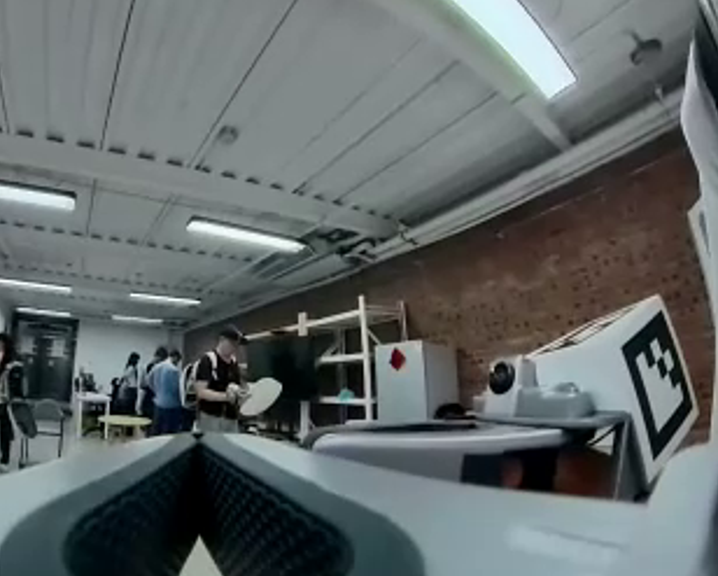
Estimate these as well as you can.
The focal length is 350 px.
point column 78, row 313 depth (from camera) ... 4.1 meters.
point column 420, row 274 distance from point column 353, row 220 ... 0.9 meters.
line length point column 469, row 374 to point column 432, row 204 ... 1.8 meters.
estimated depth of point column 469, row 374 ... 3.5 meters.
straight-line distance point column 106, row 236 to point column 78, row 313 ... 1.7 meters.
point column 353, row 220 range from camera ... 3.8 meters.
